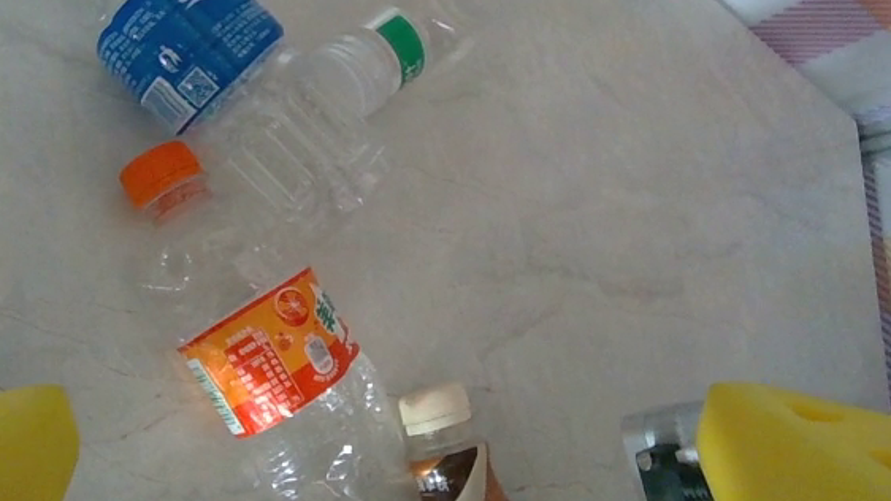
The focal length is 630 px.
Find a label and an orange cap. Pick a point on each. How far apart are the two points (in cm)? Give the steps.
Label: pixel (191, 30), depth ≈ 22.9 cm
Orange cap: pixel (170, 164), depth ≈ 24.1 cm
Gap in the image plane ≈ 5.0 cm
Depth gap = 24.1 - 22.9 = 1.2 cm
Distance = sqrt(gap in the image plane^2 + depth gap^2) = sqrt(5.0^2 + 1.2^2) = 5.1 cm
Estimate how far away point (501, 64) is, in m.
0.41
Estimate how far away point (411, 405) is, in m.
0.29
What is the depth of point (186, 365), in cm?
25.6
